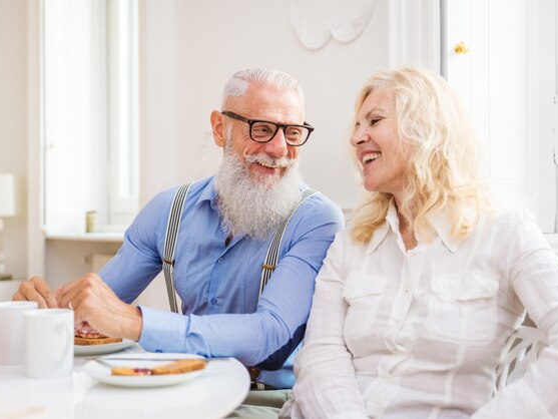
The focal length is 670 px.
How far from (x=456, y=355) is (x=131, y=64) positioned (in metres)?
3.51

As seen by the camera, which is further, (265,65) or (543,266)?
(265,65)

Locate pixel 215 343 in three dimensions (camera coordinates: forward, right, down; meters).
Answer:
(1.54, -0.15, 0.31)

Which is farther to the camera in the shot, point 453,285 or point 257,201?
point 257,201

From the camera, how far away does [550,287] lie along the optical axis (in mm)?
1357

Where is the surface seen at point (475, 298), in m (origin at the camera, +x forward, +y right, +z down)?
(1.49, 0.44, 0.20)

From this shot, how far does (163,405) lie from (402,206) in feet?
2.89

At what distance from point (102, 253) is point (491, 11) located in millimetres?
3004

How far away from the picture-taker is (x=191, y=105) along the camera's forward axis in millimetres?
3400

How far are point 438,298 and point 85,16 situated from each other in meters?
3.74

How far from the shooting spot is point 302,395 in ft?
5.17

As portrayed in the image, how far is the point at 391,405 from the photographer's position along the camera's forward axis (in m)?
1.51

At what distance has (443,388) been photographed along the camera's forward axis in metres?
1.50

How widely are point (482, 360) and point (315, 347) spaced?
39cm

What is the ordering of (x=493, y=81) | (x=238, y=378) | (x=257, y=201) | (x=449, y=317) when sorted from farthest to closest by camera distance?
(x=493, y=81), (x=257, y=201), (x=449, y=317), (x=238, y=378)

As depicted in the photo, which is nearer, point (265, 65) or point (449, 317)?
point (449, 317)

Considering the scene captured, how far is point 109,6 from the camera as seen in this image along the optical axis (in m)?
4.54

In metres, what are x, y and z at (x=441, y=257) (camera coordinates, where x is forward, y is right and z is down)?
(1.57, 0.38, 0.11)

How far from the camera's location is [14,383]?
4.07ft

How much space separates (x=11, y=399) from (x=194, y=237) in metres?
1.00

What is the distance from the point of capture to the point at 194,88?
3.39m

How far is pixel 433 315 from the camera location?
1519 mm

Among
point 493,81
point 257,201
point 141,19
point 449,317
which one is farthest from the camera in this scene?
point 141,19
